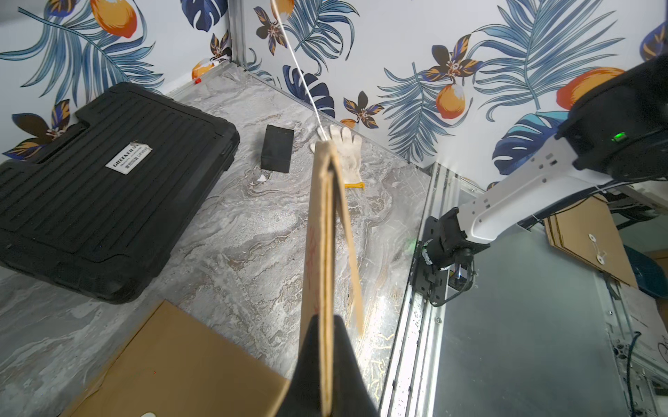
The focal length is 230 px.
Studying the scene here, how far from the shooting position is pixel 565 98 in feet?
1.617

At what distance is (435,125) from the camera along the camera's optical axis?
661mm

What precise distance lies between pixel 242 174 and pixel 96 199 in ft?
0.819

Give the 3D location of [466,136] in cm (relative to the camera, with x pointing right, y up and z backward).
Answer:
(37.8, 15.6, -64.1)

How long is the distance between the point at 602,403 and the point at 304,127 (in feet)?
2.909

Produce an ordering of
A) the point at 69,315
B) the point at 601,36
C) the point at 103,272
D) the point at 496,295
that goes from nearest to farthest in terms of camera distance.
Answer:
the point at 103,272
the point at 69,315
the point at 601,36
the point at 496,295

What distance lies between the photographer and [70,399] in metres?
0.309

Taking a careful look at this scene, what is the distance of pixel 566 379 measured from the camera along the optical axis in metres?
0.486

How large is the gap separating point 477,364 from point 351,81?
0.711 metres

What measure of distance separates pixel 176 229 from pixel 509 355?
2.260ft

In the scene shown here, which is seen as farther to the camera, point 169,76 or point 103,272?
point 169,76

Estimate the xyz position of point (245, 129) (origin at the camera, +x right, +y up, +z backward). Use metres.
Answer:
(-0.223, 0.171, -0.626)

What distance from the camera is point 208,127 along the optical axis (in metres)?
0.498

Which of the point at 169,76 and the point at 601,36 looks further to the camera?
the point at 169,76

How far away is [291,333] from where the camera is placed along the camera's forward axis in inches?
16.13

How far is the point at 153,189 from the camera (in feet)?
1.318

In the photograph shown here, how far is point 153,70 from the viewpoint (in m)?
0.579
